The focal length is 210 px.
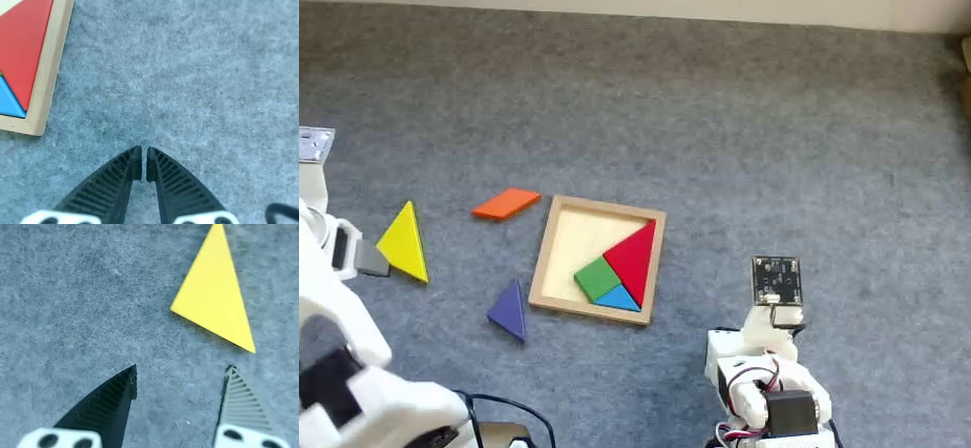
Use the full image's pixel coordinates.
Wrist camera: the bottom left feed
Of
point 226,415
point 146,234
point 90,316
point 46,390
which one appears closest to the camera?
point 226,415

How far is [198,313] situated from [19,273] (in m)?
0.142

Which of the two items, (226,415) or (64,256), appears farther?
(64,256)

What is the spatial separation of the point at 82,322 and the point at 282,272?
0.150 metres

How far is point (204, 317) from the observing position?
152 mm

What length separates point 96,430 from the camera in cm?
8.1

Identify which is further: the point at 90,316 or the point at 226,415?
the point at 90,316

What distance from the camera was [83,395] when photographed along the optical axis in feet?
0.622

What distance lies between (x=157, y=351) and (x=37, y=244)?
0.401ft

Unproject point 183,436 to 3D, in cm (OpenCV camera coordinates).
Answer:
(3.0, 8.9, 18.8)

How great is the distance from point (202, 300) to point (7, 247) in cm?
15.4

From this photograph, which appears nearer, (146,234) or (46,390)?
(146,234)

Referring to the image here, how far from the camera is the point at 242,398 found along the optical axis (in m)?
0.094

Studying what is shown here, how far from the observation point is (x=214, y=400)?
175mm

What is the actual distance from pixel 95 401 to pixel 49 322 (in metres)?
0.106

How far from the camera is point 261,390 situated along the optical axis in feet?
0.552

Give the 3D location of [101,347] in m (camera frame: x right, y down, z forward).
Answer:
(-0.040, 0.009, 0.175)

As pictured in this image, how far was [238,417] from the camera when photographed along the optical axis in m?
0.083

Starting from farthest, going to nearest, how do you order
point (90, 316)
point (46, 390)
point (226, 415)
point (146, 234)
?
point (46, 390) → point (90, 316) → point (146, 234) → point (226, 415)

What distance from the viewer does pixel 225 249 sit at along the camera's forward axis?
0.140 meters

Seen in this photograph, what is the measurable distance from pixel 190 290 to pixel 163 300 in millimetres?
21

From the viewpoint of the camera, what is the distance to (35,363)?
0.612ft

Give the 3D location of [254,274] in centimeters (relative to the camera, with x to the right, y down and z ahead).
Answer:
(7.3, -4.2, 14.6)
